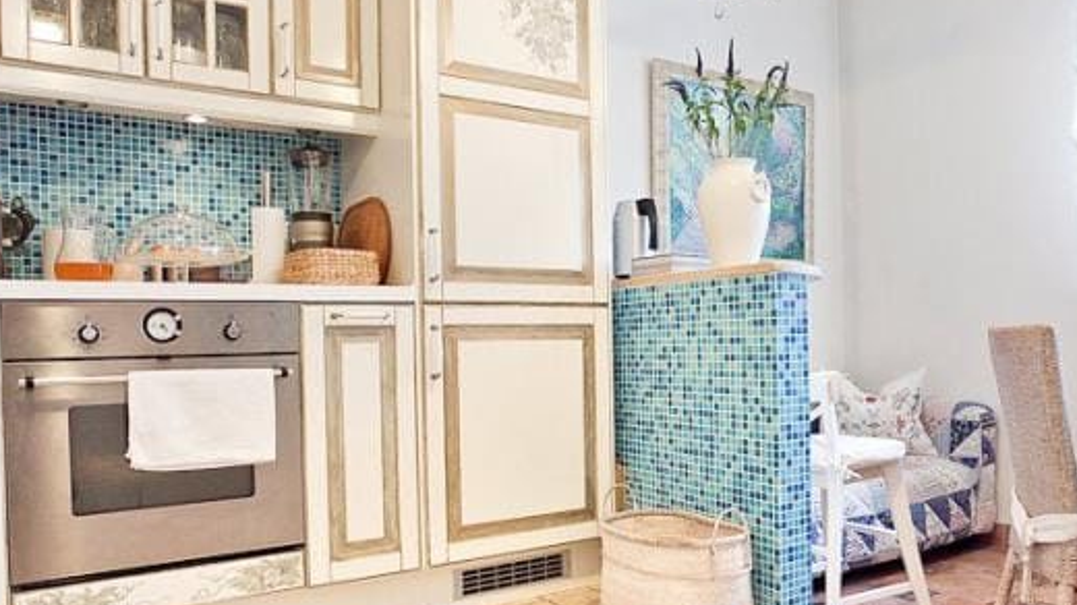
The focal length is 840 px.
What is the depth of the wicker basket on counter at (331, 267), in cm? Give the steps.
Opposite edges: (282, 266), (381, 266)
Actual span ≈ 28.4 cm
Apparent span = 381 - 282 = 99 px
Distance from the camera = focal length * actual span / apparent span = 840 * 28.4 / 99 = 241.0 cm
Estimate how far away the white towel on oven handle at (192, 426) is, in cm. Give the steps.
Opposite edges: (127, 420), (276, 420)
Actual span ≈ 36.8 cm
Apparent span = 276 - 127 = 149 px
Distance from the camera = focal length * actual span / apparent span = 840 * 36.8 / 149 = 207.5 cm
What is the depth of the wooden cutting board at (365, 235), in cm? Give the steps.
Opposite edges: (379, 197), (379, 284)
Actual span ≈ 27.4 cm
Apparent span = 284 - 197 = 87 px
Distance from the camera = focal length * actual span / apparent span = 840 * 27.4 / 87 = 264.6 cm
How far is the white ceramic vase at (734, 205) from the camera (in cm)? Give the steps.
Opposite edges: (732, 156), (732, 267)
Actual span ≈ 32.2 cm
Apparent span = 267 - 156 = 111 px
Distance from the camera = focal length * actual span / apparent span = 840 * 32.2 / 111 = 243.7 cm
